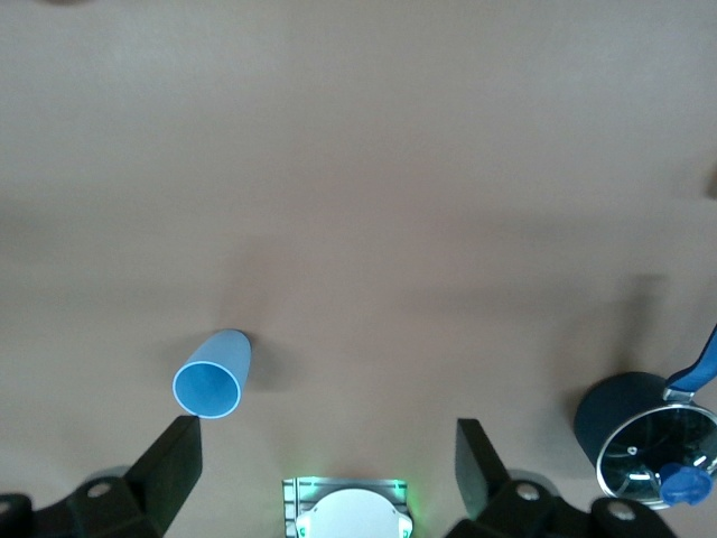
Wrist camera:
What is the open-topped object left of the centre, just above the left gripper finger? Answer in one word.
Cup
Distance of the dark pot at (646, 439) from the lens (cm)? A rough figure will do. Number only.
55
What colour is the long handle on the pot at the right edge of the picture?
Blue
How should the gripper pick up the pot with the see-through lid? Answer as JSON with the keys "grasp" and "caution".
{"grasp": "hold the long side handle firmly", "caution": "keep the pot level so the lid does not slide off"}
